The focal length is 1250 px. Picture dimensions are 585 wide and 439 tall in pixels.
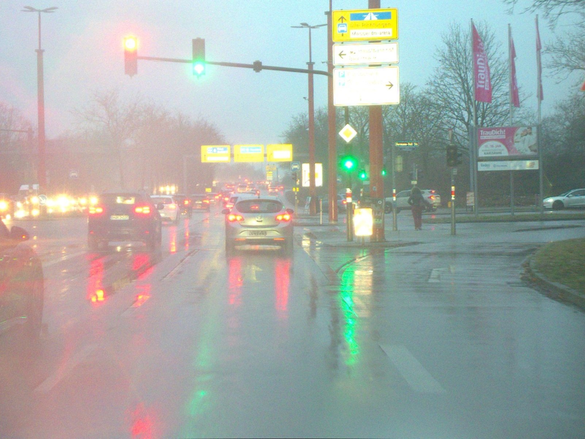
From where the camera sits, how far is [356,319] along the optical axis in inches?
1422

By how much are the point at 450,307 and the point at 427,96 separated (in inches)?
250

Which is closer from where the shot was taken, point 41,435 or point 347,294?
point 41,435

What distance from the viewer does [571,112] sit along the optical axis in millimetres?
19807

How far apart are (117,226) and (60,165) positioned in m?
39.0

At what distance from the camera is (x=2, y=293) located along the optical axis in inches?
339

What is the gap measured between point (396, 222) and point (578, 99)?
16773 mm

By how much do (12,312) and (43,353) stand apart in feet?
9.86

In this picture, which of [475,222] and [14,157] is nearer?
[475,222]

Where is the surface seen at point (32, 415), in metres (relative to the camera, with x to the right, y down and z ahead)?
(-1.82, 1.36, 8.75)

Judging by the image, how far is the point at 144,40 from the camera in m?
37.8

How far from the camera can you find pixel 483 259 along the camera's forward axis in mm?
37582

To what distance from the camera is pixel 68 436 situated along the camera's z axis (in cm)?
800

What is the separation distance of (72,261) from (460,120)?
3845 cm

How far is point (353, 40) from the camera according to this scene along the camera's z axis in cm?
3797

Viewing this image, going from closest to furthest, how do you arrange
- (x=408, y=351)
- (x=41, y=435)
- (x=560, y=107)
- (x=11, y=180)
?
(x=41, y=435)
(x=560, y=107)
(x=408, y=351)
(x=11, y=180)

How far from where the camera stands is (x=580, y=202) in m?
19.9

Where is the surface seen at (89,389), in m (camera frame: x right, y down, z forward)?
(-1.59, 1.32, 9.79)

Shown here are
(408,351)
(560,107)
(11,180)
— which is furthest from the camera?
(11,180)

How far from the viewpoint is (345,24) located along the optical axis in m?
38.0

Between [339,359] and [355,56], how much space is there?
910 centimetres

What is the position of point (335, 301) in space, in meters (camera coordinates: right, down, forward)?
(1.25, 2.36, 36.21)

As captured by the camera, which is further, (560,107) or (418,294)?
(418,294)
